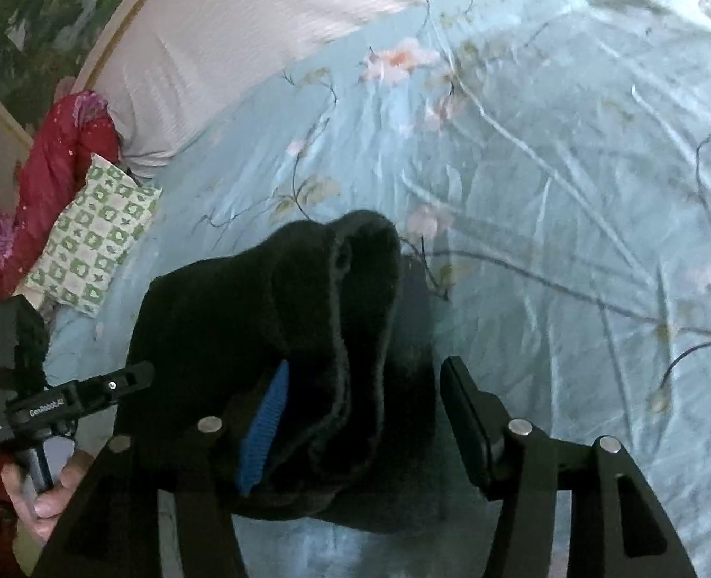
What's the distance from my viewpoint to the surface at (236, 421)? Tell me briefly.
Close to 8.0 cm.
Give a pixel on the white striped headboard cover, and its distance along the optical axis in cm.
(315, 10), 39.1 cm
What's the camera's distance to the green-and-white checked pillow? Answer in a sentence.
The camera is 54.4 cm from the green-and-white checked pillow.
